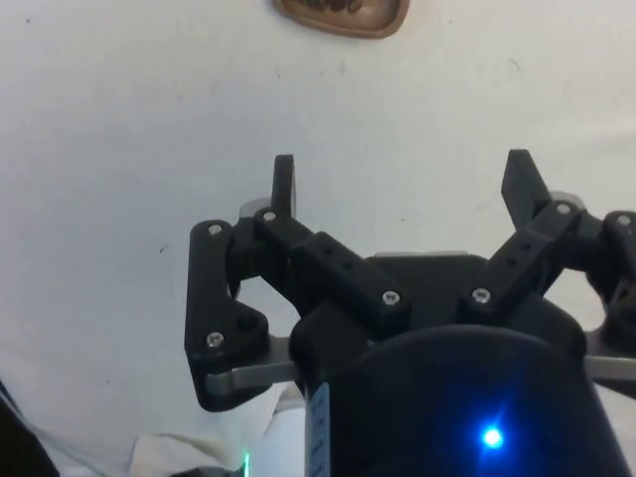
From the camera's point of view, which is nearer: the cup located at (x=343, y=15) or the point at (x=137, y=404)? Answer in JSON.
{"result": "cup located at (x=343, y=15)"}
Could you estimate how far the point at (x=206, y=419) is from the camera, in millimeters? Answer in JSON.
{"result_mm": 762}
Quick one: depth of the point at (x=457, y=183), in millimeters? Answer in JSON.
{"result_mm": 535}
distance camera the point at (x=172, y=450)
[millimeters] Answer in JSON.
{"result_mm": 795}
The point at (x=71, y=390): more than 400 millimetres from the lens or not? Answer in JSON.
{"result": true}
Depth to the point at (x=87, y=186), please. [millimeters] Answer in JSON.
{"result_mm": 534}
